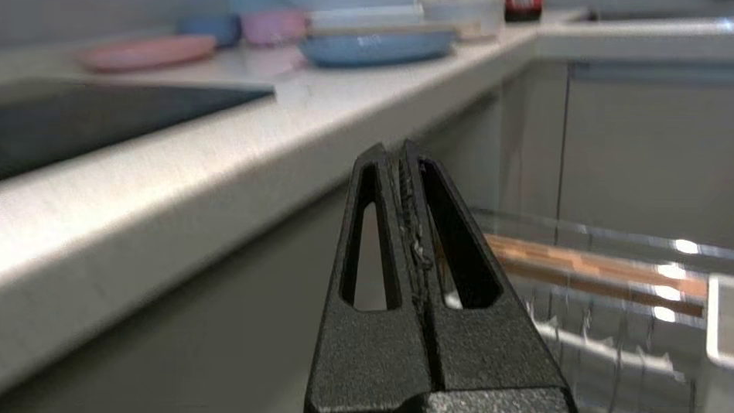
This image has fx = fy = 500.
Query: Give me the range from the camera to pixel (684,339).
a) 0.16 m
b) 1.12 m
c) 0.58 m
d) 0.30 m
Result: c)
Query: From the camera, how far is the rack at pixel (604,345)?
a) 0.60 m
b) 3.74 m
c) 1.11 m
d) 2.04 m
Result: a)
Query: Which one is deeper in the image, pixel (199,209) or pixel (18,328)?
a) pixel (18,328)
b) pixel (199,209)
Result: b)
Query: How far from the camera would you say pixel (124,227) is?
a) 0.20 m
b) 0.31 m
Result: a)
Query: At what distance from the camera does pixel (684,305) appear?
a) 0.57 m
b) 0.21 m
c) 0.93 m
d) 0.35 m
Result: a)
